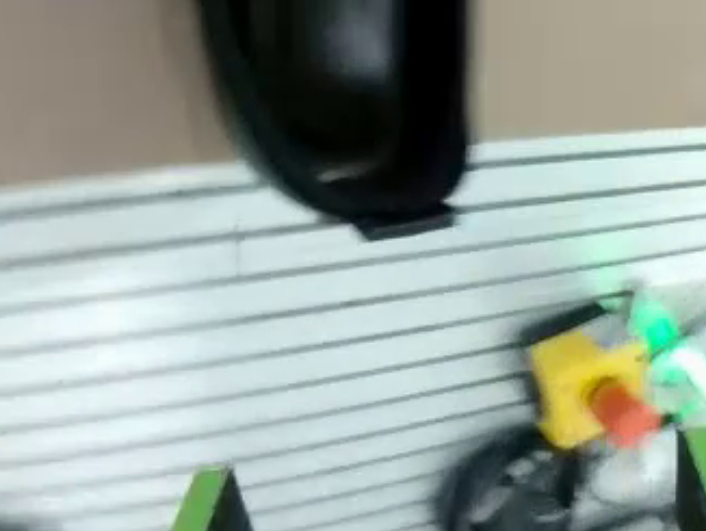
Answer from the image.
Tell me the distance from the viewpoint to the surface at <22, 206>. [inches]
15.8 inches

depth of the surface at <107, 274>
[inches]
17.3 inches

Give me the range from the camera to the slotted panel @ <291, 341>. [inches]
19.9 inches

